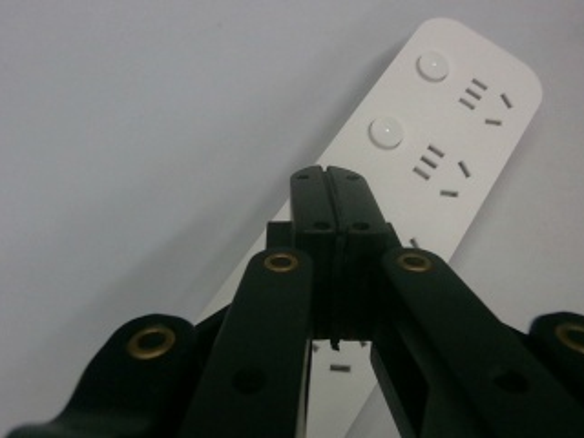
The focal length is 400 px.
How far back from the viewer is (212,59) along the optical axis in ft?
0.69

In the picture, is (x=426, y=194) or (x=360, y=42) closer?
(x=426, y=194)

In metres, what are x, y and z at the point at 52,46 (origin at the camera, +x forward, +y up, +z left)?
(0.207, 0.090, 0.125)

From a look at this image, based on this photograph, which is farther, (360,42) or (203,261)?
(360,42)

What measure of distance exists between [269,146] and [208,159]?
0.100ft

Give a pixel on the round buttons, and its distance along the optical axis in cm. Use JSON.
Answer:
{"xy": [385, 134], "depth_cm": 17.1}

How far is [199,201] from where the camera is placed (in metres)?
0.19

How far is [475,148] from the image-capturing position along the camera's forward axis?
174 millimetres

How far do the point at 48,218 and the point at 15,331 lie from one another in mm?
50

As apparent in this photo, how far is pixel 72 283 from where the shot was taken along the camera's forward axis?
17.5 cm

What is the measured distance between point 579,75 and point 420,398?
0.25 meters

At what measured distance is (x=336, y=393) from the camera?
0.14 meters

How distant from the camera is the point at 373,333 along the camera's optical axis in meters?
0.09

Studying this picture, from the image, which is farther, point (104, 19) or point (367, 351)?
point (104, 19)

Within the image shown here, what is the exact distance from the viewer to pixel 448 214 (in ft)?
0.54

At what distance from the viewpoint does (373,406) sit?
0.560 ft

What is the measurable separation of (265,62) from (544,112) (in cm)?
15.7

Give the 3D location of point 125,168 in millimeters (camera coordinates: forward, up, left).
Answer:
(191, 24, 80)
